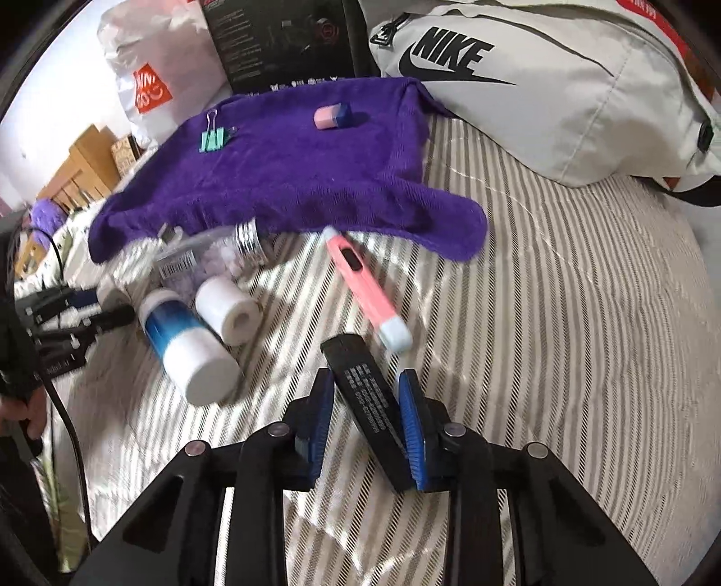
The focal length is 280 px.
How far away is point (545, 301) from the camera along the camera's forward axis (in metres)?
0.14

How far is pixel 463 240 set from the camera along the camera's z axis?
14.3 centimetres

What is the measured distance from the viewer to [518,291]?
0.14m

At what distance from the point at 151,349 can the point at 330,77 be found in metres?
0.39

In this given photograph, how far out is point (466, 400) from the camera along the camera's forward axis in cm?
12.2

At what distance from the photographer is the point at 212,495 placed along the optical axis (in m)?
0.06

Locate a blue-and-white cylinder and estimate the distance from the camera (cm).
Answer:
(187, 343), 11.8 cm

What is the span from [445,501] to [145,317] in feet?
0.63

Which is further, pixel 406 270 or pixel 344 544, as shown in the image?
pixel 406 270

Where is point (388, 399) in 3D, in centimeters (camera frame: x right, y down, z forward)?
(1.0, 4.2, 12.0)

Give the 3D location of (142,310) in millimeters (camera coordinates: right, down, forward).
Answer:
(-140, 2, 132)

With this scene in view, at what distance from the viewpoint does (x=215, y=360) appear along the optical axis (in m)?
0.12

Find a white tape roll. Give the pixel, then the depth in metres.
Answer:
(228, 311), 0.129 metres

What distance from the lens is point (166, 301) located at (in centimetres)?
13.6

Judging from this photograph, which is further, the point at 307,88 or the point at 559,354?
the point at 307,88

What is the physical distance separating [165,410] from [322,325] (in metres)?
0.12

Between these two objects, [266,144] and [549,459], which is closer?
[549,459]

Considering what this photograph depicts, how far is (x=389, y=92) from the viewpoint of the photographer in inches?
8.97

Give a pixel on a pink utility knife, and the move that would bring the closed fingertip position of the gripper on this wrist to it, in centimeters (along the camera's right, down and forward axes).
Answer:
(365, 289), offset (-0.2, -4.5, 1.0)

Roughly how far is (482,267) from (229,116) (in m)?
0.36
